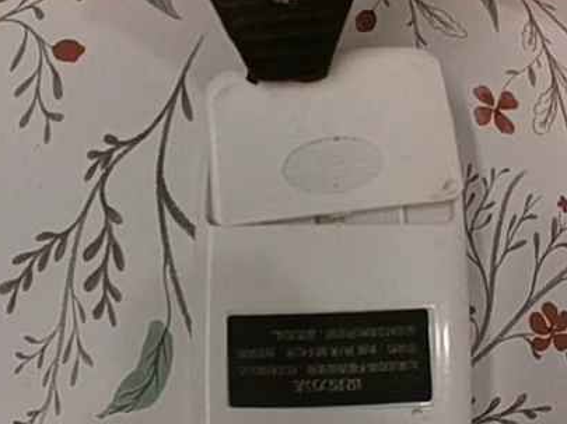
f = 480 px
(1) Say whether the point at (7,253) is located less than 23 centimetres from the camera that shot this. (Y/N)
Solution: Y.
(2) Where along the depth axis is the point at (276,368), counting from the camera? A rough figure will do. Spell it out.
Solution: Eight centimetres.
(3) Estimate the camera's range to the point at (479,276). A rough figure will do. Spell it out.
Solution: Ten centimetres.
